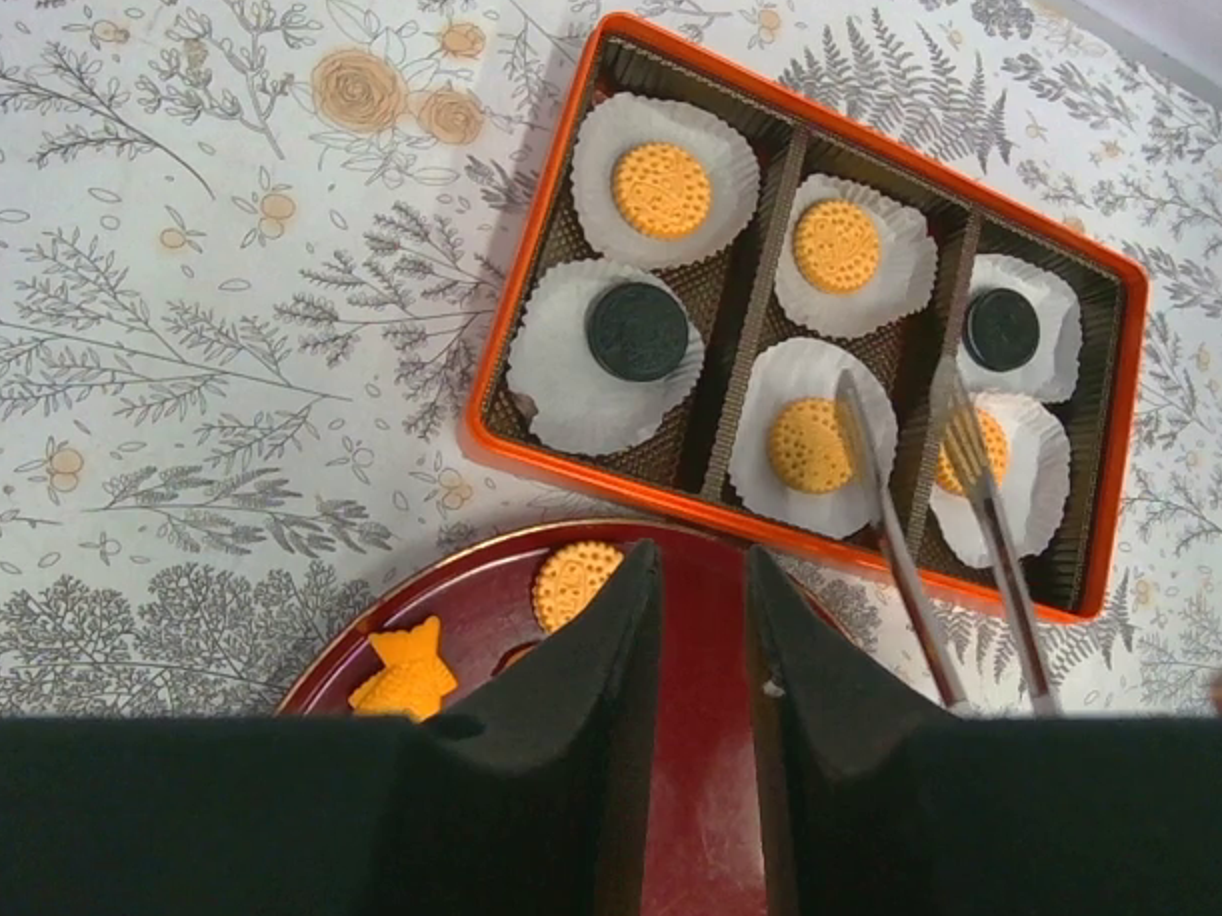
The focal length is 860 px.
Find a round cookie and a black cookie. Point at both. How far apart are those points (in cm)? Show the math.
Round cookie: at (663, 197), depth ≈ 41.0 cm
Black cookie: at (635, 323), depth ≈ 39.2 cm
Difference in the image plane ≈ 6.4 cm
Depth difference = 41.0 − 39.2 = 1.8 cm
Total distance = √(difference in the image plane² + depth difference²) = √(6.4² + 1.8²) = 6.6 cm
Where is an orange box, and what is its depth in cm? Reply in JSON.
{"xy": [1071, 563], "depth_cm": 44.5}
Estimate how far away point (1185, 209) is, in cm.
56.7
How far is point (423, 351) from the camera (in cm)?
37.8
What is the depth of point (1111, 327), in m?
0.472
